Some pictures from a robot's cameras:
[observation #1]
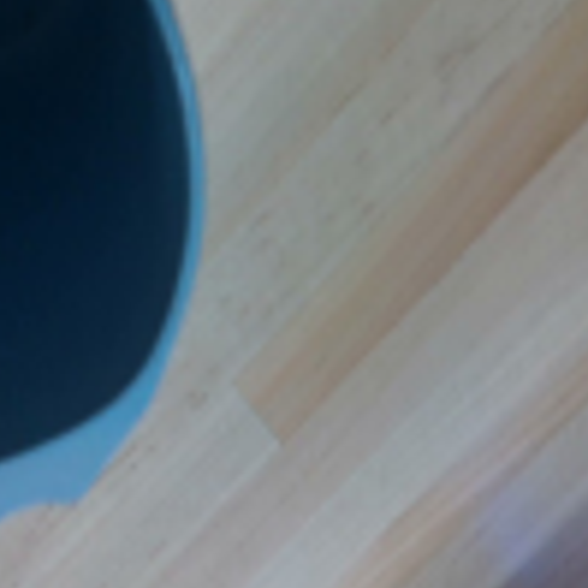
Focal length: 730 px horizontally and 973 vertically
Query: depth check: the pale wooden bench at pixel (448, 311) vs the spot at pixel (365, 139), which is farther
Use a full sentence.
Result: When the pale wooden bench at pixel (448, 311) and the spot at pixel (365, 139) are compared by camera distance, the farther is the pale wooden bench at pixel (448, 311).
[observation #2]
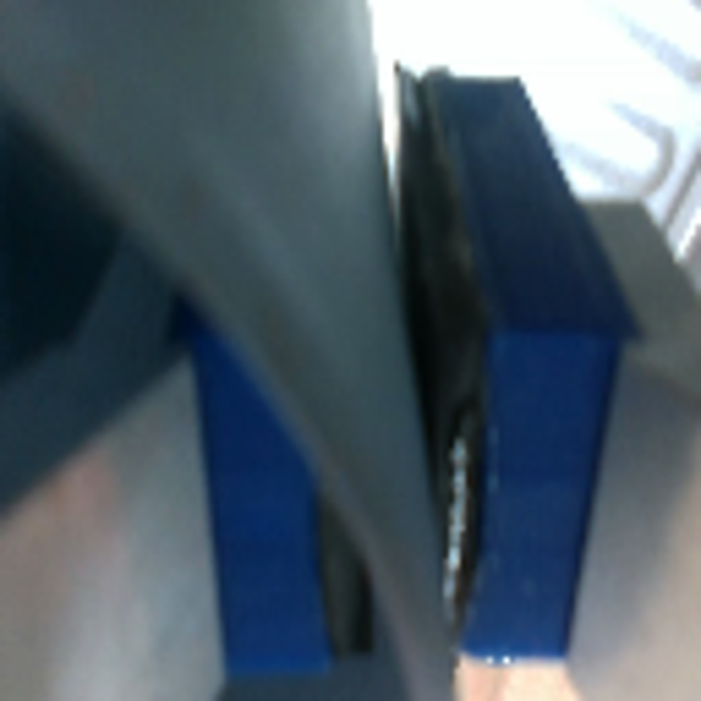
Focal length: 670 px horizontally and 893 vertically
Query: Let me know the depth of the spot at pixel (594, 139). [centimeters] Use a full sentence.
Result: Measured from the camera, the spot at pixel (594, 139) is 24.6 centimetres away.
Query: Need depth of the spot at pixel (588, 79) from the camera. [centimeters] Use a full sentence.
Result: The spot at pixel (588, 79) is at a depth of 23.8 centimetres.
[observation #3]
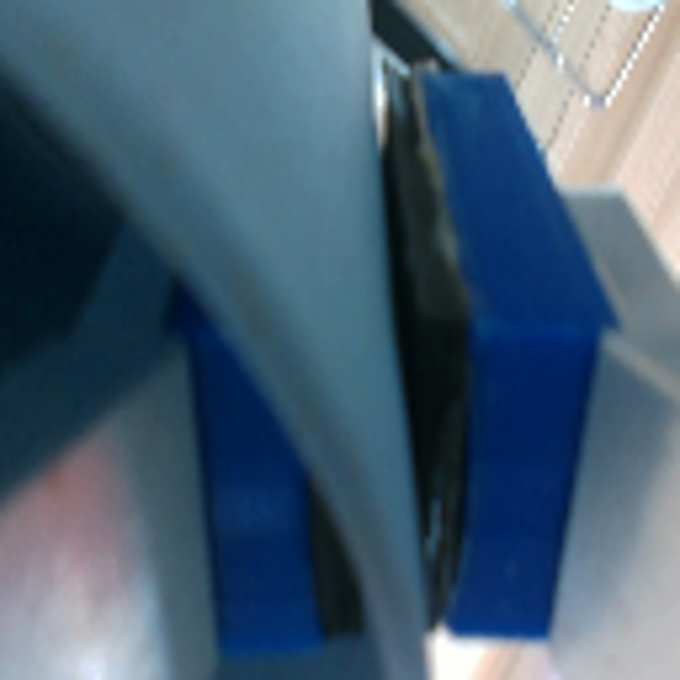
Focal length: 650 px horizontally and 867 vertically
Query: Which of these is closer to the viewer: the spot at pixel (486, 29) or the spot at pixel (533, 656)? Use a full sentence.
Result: Looking at the spot at pixel (486, 29) and the spot at pixel (533, 656), the camera sits closer to the spot at pixel (486, 29).
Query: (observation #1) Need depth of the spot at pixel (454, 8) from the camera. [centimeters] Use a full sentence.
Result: The depth of the spot at pixel (454, 8) is 21.1 centimetres.
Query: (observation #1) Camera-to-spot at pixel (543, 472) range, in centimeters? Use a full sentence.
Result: Along the camera's viewing axis, the spot at pixel (543, 472) is 33.3 centimetres out.
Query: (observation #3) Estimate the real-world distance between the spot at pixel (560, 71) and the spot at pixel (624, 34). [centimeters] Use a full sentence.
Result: The vector from the spot at pixel (560, 71) to the spot at pixel (624, 34) has a length of 3.8 centimetres.
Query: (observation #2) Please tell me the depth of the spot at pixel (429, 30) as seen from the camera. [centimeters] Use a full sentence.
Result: The spot at pixel (429, 30) is at a depth of 22.1 centimetres.
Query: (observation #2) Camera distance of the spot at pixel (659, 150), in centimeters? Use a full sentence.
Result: The spot at pixel (659, 150) sits 25.7 centimetres from the camera.
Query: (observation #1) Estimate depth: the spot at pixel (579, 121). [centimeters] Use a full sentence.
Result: In camera coordinates, the spot at pixel (579, 121) has a depth of 24.4 centimetres.
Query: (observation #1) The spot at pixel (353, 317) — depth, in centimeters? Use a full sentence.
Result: From the lens, the spot at pixel (353, 317) is about 25.7 centimetres away.
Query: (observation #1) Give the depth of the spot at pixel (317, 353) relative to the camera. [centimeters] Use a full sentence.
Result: The spot at pixel (317, 353) appears at a camera distance of 25.9 centimetres.
